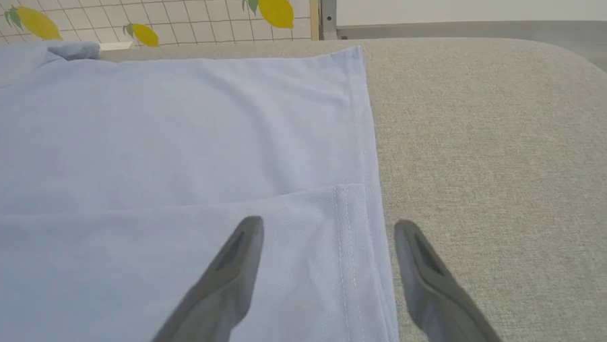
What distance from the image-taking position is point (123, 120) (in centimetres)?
27.9

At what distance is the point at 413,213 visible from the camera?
205 mm

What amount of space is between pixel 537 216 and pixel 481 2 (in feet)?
3.263

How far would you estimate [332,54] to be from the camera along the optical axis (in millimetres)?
333

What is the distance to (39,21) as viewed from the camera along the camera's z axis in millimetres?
834

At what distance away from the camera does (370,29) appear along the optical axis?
1.028 metres

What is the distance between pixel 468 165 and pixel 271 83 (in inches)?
7.15

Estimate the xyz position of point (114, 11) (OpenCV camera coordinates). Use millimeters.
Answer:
(-445, -376, 822)

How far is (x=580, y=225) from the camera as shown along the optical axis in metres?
0.197

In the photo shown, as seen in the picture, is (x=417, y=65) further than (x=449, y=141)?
Yes

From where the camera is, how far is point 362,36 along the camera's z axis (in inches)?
40.95

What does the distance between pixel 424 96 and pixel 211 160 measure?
0.186 m

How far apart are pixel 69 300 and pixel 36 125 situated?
0.582 ft

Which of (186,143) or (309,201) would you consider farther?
(186,143)

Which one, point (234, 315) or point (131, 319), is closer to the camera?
point (234, 315)

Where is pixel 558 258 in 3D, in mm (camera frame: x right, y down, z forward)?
(149, 51, 183)

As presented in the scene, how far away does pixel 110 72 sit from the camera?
0.339 metres

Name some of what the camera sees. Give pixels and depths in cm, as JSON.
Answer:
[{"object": "hem", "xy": [356, 278], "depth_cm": 17.6}]
